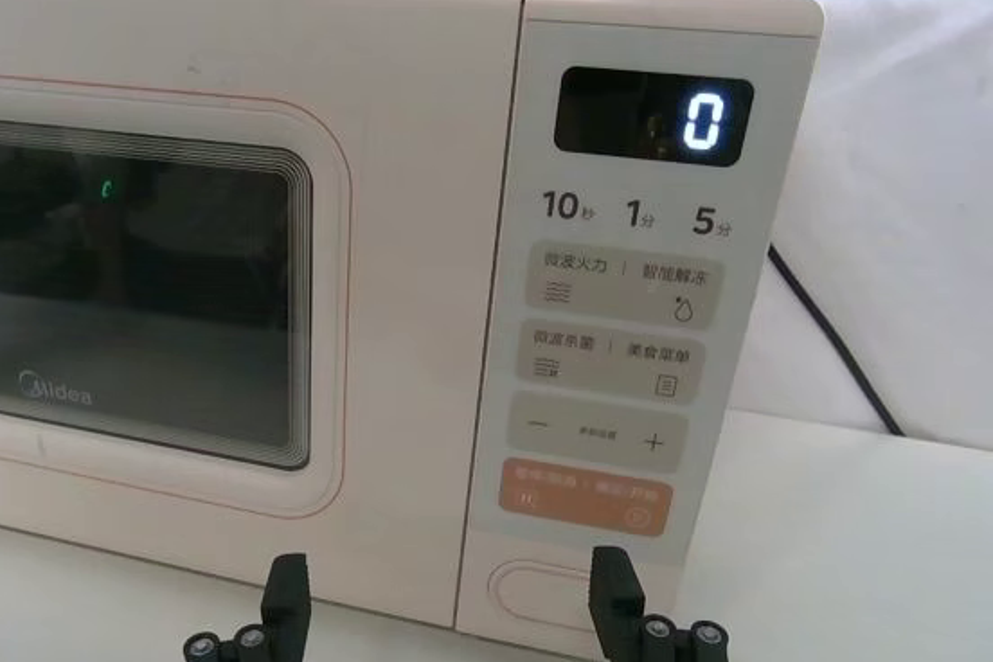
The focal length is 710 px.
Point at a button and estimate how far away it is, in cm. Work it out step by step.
Pixel: (587, 279)
Endpoints: (530, 270), (718, 297)
Size in the image = sqrt((718 - 530)**2 + (297 - 270)**2) = 190 px
Actual size ~ 5.8 cm
Depth = focal length * actual size / size in the image = 710 * 5.8 / 190 = 21.7 cm
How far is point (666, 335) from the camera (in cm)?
22.2
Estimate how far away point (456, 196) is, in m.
0.221
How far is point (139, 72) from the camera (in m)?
0.228
